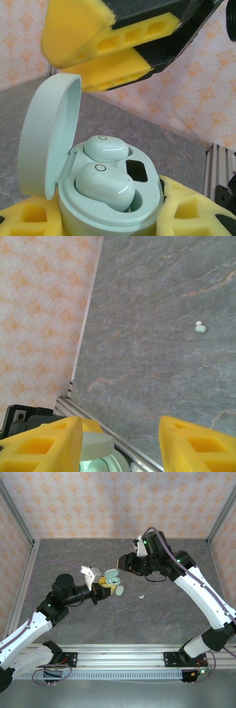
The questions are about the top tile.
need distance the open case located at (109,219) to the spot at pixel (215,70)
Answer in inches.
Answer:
26.9
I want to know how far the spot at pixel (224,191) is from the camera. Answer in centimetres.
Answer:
53.4
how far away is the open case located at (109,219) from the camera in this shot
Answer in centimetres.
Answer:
5.8
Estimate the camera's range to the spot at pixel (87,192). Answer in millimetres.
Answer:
64
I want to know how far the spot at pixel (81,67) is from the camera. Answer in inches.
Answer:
5.4
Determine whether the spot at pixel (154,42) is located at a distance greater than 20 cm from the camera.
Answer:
no
